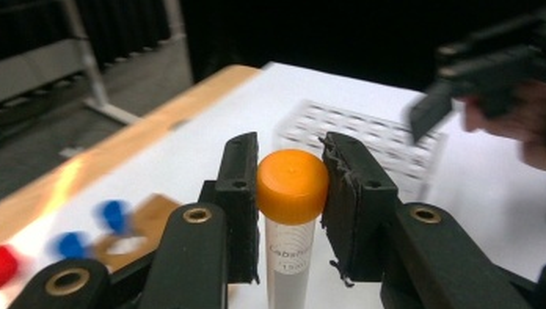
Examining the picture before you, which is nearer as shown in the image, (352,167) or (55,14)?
(352,167)

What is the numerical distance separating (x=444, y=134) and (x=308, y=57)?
2.786 ft

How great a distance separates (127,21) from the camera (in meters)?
2.221

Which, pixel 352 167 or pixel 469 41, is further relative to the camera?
pixel 469 41

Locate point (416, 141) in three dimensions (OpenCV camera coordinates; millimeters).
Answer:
(92, -8, 222)

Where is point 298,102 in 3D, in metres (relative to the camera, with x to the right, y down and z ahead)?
(0.041, -0.083, 0.550)

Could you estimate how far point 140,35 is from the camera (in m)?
2.344

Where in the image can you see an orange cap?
(291, 187)

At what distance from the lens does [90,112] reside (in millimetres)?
1790

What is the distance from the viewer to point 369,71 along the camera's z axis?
1100 mm

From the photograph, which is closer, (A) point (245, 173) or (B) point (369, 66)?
(A) point (245, 173)

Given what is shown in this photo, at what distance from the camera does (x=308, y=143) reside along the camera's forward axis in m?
0.343

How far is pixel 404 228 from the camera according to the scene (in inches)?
2.56

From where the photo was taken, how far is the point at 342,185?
8.1cm

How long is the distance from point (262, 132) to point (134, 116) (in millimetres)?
1377

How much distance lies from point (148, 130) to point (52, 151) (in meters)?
1.279

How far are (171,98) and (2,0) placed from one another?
0.911m

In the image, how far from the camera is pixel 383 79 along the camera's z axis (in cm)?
108.3
